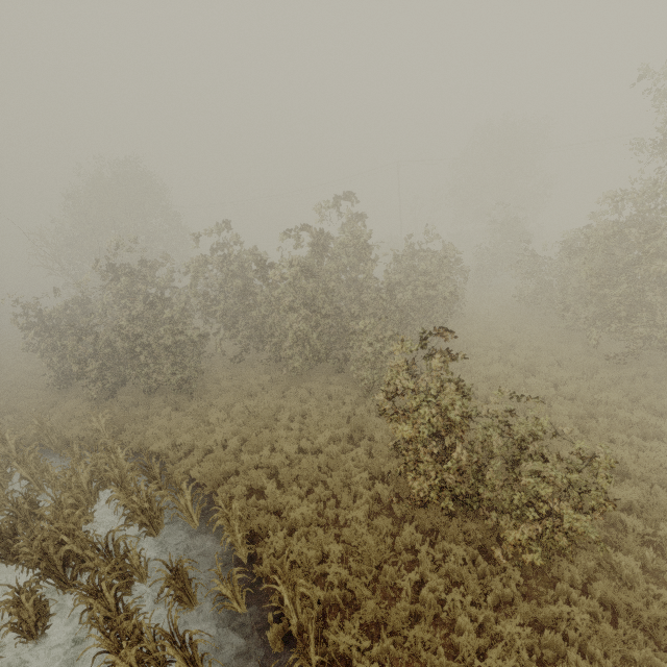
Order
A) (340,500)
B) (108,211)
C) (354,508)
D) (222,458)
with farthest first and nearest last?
1. (108,211)
2. (222,458)
3. (340,500)
4. (354,508)

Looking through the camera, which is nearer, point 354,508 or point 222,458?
point 354,508

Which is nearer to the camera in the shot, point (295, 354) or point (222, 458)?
point (222, 458)

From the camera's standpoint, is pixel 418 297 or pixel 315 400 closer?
pixel 315 400

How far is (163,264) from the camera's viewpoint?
18.6 meters

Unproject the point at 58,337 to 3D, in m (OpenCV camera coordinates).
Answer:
(-13.45, 0.18, 16.33)

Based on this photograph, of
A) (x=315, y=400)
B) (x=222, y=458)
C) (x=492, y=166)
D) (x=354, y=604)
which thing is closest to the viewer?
(x=354, y=604)

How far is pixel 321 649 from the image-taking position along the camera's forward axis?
564 cm

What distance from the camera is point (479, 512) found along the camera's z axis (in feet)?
25.7

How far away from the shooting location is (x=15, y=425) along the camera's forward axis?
14594 millimetres

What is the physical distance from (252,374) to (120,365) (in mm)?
6333

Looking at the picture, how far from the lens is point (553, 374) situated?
41.0 feet

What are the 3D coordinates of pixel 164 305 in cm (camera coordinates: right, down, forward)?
(-751, -123, 1480)

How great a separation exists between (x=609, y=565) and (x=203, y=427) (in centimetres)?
1192

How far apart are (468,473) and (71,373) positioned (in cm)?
1920

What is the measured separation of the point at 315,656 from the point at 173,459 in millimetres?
7888

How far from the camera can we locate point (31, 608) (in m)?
6.63

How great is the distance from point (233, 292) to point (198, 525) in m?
11.2

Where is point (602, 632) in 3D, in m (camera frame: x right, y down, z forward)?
(4.20, 4.65, 5.20)

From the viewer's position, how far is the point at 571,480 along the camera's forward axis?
5.71 meters

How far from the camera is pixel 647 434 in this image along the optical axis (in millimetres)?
9516

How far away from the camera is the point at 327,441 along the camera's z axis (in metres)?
11.1

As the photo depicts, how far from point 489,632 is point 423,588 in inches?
48.5
